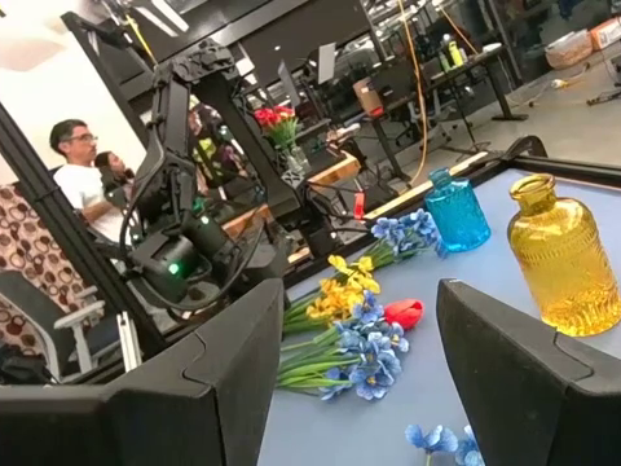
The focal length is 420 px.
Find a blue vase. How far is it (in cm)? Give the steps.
Position in the image: (452, 202)
Edges: (436, 170), (473, 248)
Size in the image = sqrt((473 - 436)^2 + (248 - 170)^2) = 86 px
True size ≈ 11.4 cm
Depth = focal length * true size / size in the image = 420 * 11.4 / 86 = 55.7 cm
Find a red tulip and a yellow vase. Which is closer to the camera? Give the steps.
Red tulip: pixel (403, 311), depth ≈ 45.1 cm
Yellow vase: pixel (553, 228), depth ≈ 31.2 cm
Compare the depths: 31.2 < 45.1
Closer: yellow vase
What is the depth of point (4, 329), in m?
2.916
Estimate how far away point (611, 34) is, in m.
4.583
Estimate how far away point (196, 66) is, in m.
0.602
